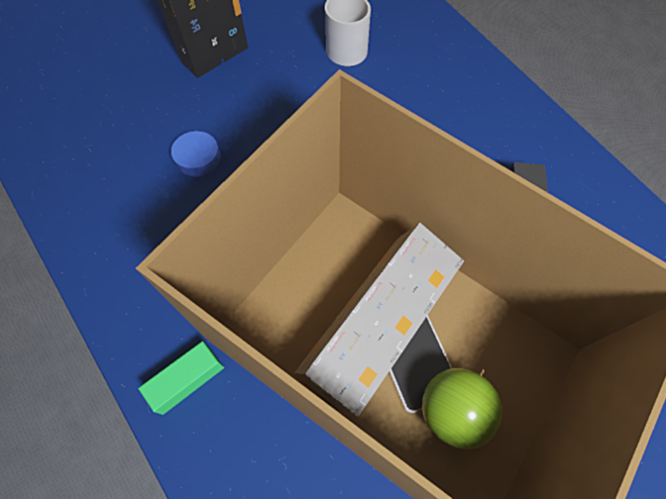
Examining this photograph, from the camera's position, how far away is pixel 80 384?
1.21m

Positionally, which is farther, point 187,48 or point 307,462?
point 187,48

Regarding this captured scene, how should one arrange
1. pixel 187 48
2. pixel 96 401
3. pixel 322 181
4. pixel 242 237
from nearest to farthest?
1. pixel 242 237
2. pixel 322 181
3. pixel 187 48
4. pixel 96 401

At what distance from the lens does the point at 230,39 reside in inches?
28.97

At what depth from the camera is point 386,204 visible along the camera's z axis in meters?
0.60

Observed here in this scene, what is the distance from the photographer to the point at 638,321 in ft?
1.48

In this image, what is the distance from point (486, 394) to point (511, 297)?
0.15 meters

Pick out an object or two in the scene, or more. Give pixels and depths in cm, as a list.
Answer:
- cylinder [195, 153]: 66.6 cm
- box [380, 321]: 50.0 cm
- block [180, 378]: 53.1 cm

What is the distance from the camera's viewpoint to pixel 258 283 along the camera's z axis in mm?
603

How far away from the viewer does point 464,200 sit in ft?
1.60

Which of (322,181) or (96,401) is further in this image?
(96,401)

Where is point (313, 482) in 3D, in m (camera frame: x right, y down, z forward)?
(-0.020, 0.249, 0.515)

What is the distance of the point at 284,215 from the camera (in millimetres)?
549

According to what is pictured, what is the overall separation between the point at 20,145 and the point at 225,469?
521 millimetres

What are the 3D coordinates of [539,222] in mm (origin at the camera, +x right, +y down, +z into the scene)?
(195, -26, 436)

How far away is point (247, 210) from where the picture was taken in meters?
0.47

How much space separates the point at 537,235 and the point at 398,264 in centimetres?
14.7

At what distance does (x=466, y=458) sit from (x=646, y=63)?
5.788 ft
